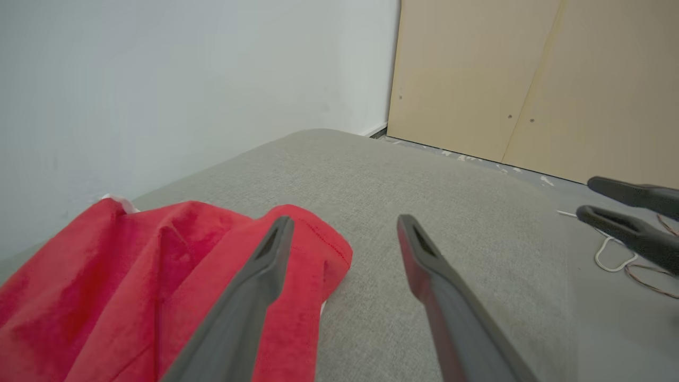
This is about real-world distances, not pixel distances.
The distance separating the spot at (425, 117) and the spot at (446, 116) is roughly 98 mm.
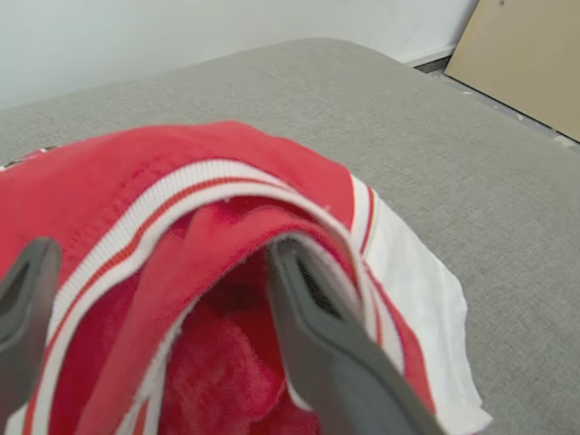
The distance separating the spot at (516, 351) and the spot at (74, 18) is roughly 561 mm.
